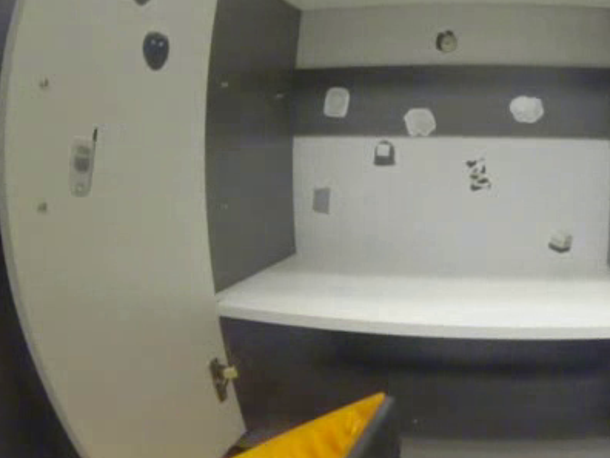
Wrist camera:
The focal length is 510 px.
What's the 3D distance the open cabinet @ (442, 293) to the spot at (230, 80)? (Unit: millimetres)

~396 mm

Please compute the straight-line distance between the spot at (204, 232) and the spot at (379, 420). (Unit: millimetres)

About 430 mm.

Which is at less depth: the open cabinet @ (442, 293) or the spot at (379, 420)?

Closer: the spot at (379, 420)

